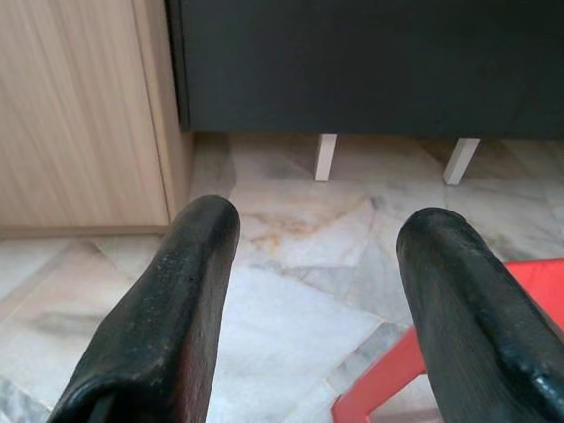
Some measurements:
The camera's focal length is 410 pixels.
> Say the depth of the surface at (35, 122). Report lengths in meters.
around 0.649m
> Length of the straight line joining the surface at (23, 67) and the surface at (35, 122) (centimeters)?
around 9.6cm
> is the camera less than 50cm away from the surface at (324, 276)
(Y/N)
N
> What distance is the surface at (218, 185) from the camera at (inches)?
around 42.8in
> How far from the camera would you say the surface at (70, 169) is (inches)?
around 28.3in
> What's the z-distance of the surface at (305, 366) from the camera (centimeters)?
around 74.7cm
